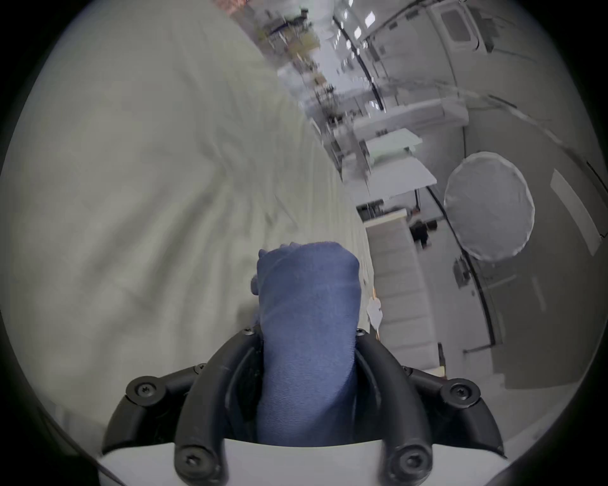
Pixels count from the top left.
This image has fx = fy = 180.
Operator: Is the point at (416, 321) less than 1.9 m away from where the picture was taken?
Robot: yes
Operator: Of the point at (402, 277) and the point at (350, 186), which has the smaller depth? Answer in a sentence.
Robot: It's the point at (402, 277).
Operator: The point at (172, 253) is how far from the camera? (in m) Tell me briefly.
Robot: Somewhere near 0.146 m.
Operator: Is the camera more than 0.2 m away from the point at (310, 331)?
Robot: no
